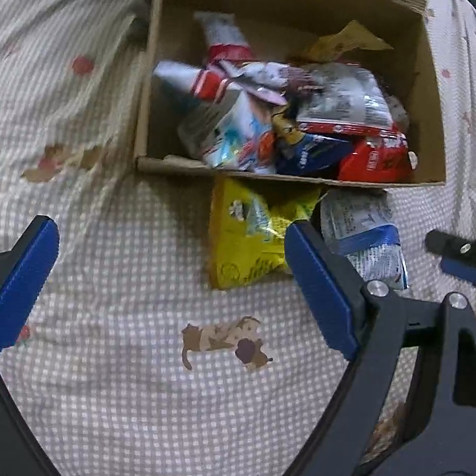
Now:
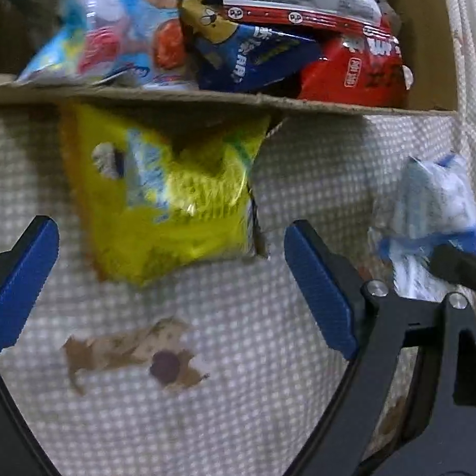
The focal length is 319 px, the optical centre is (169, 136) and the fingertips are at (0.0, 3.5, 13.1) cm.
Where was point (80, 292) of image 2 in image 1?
[198, 295]
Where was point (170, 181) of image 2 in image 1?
[270, 221]
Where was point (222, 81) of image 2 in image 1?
[292, 167]
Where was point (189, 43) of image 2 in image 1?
[275, 143]
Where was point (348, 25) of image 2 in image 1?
[370, 131]
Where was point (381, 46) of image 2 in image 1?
[393, 142]
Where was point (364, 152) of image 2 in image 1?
[385, 213]
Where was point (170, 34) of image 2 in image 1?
[267, 139]
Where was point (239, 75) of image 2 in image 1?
[302, 164]
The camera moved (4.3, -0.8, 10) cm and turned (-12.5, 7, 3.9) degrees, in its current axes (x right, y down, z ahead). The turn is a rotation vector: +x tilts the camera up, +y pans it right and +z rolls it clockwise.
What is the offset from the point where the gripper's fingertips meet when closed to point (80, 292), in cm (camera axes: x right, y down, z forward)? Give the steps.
Same point in image 1: (198, 295)
Lens distortion: too large to triangulate
Estimated depth: about 13.7 cm
Right of the camera: about -4.3 cm
Down from the camera: about 7.6 cm
Offset = (right, down, depth) - fingertips = (-4.3, 7.6, 13.7) - (0.0, 3.5, 13.1) = (-4.3, 4.1, 0.6) cm
Between the fingers? no
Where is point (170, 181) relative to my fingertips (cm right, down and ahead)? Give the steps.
Same point in image 1: (270, 221)
Lens distortion: too large to triangulate
Estimated depth: about 10.6 cm
Right of the camera = (x - centre x) * depth / focal length = (170 - 169) * 10.6 / 319 = 0.0 cm
Down from the camera = (y - centre y) * depth / focal length = (181 - 136) * 10.6 / 319 = 1.5 cm
Offset = (right, down, depth) - fingertips = (0.0, 1.5, 10.6) - (0.0, 3.5, 13.1) = (0.0, -2.0, -2.5) cm
Between the fingers? no
